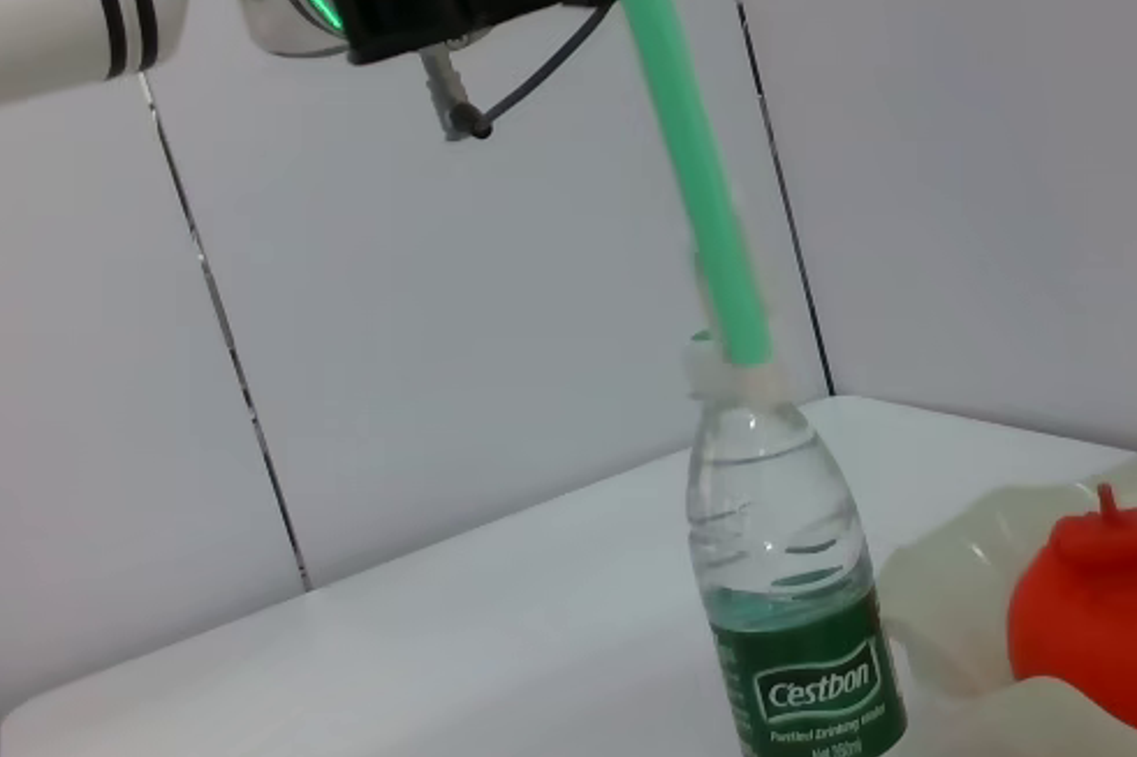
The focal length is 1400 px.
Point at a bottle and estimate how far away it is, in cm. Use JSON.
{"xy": [783, 563], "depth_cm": 45.8}
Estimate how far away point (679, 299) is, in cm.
99.2
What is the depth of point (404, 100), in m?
0.904
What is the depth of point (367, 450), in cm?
91.3
